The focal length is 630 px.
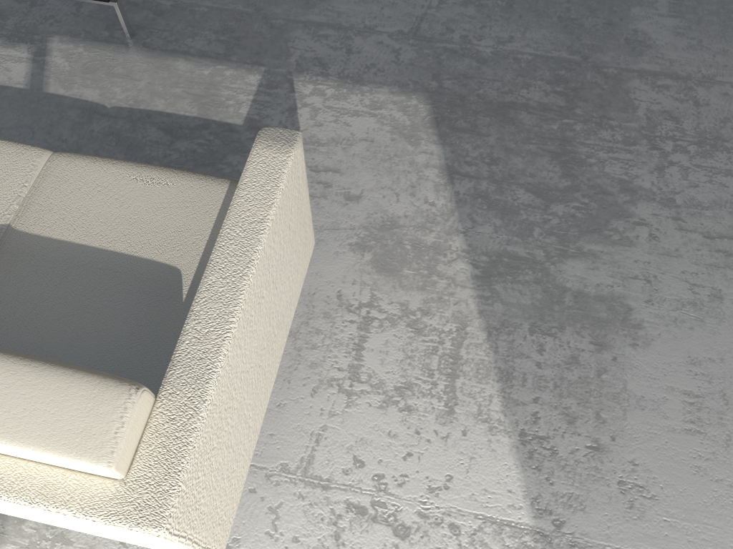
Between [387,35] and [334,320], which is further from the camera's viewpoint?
[387,35]

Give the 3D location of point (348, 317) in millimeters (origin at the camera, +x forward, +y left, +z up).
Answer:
(1746, 50, -117)

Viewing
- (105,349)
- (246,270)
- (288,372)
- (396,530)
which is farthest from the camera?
(288,372)

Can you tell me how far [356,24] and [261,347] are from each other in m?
1.49

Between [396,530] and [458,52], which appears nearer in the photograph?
[396,530]

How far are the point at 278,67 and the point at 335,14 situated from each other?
0.33m

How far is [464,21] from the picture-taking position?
2.34m

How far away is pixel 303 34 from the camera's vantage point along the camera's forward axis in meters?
2.30

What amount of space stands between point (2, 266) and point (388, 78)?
135cm

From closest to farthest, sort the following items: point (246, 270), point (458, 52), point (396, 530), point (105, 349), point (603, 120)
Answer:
point (246, 270), point (105, 349), point (396, 530), point (603, 120), point (458, 52)

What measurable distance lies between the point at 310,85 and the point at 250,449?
1305 mm

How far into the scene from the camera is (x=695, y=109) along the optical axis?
6.97 feet

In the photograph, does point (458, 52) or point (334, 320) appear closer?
point (334, 320)

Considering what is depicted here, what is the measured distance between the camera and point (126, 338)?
1301mm

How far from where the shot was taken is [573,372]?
1670 millimetres

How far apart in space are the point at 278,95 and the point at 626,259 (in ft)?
4.04

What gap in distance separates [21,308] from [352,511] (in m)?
0.86

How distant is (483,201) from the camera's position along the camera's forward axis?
1937 mm

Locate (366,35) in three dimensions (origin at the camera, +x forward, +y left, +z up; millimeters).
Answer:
(2295, -1, 866)

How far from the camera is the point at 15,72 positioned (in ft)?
7.21

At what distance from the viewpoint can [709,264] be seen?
1.83m

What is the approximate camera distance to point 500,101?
2.14 meters

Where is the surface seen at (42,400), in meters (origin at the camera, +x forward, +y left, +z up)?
(0.95, 0.49, -0.19)
